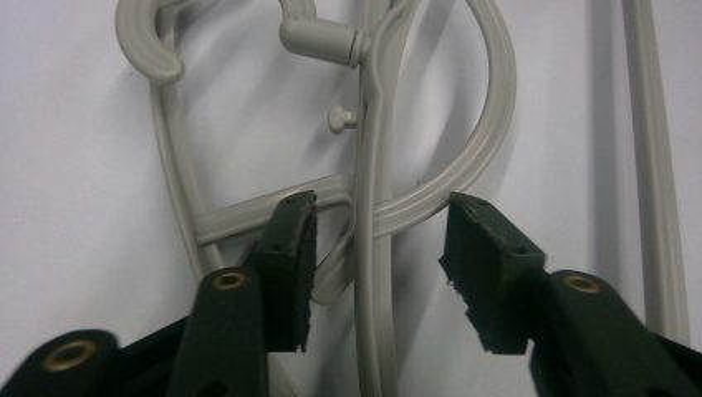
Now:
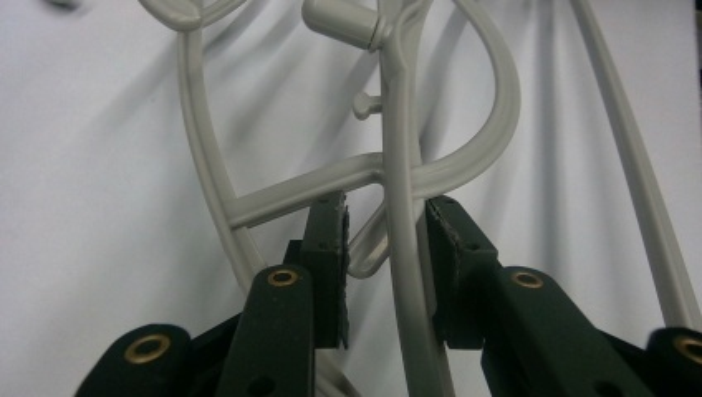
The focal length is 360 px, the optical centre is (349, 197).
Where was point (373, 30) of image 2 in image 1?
moved
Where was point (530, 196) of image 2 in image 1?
[568, 162]
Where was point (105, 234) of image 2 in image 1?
[83, 223]
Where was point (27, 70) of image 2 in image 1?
out of view
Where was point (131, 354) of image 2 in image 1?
on the gripper
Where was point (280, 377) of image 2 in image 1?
on the gripper
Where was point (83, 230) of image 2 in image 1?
[61, 220]
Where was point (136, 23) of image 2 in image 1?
out of view
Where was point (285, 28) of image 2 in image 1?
out of view
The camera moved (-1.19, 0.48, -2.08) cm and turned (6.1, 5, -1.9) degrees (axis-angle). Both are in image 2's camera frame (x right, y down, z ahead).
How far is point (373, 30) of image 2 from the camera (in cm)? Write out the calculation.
Same point in image 1: it moved, so can't triangulate
Estimated depth ≈ 9.9 cm
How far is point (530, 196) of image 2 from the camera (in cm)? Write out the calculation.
Same point in image 1: (568, 162)
Lens distortion: small
Corrected for the turn = (568, 162) rotated by (-6.1, -5, 1.9) degrees = (527, 208)
Parallax in y = 208 - 196 = 12 px
Pixels from centre = 208 - 197 = 11 px
Depth = (focal length × move down - pixels from centre × move ahead) / parallax = (360 × 0.48 - 11 × (-2.08)) / 12 = (172.8 - (-22.88)) / 12 = 195.68 / 12 = 16.3 cm
